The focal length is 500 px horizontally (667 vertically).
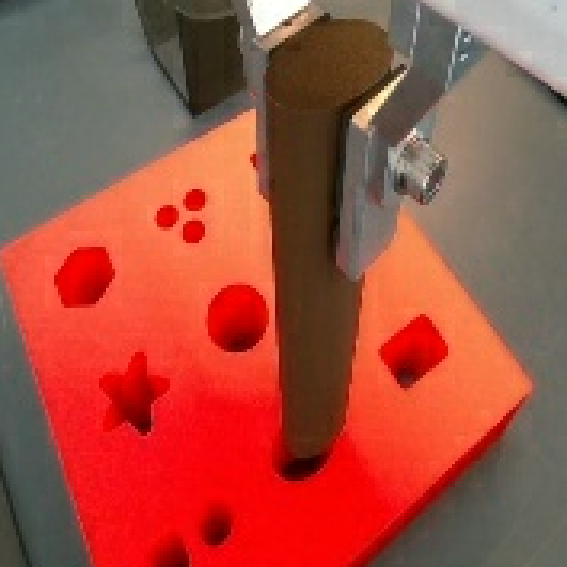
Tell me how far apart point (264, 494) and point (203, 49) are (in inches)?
10.94

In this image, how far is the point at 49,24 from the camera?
50.0 cm

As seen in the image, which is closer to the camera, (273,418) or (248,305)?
(273,418)

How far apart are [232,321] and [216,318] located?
1.5 cm

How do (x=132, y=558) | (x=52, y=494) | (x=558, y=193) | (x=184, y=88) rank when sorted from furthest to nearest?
1. (x=184, y=88)
2. (x=558, y=193)
3. (x=52, y=494)
4. (x=132, y=558)

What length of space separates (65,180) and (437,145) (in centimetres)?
30.6

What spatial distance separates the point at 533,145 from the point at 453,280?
0.608 ft

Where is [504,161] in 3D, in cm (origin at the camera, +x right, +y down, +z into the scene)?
(18.4, -7.6, 41.6)

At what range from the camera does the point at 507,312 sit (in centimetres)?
35.0

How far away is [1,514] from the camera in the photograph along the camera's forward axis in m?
0.277

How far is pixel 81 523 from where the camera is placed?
0.784ft

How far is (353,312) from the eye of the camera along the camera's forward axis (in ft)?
0.557

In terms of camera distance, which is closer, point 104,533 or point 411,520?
point 104,533

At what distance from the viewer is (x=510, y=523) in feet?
0.936

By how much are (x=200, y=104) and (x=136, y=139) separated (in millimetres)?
58

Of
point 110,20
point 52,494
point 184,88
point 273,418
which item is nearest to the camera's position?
point 273,418

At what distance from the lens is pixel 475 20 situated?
7.2cm

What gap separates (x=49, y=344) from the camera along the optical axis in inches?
11.09

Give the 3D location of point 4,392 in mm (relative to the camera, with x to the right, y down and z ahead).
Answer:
(-180, 53, 323)

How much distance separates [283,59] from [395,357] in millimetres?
206

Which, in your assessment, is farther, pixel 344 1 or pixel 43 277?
pixel 344 1

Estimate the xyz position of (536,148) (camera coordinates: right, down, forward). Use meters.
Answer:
(0.215, -0.085, 0.423)

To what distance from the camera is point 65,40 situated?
0.489 metres
